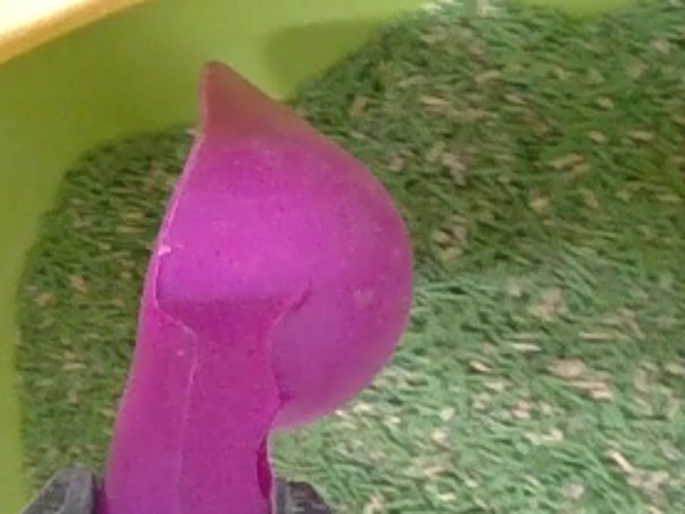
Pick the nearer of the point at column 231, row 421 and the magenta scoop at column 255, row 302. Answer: point at column 231, row 421
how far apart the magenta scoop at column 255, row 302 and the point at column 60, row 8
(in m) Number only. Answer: 0.057
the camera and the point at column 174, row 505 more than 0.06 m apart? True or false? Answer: True.
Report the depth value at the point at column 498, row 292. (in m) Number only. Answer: 0.280
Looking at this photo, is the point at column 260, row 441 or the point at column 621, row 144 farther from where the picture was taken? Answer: point at column 621, row 144
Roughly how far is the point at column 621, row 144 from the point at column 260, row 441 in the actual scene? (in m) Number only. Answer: 0.170
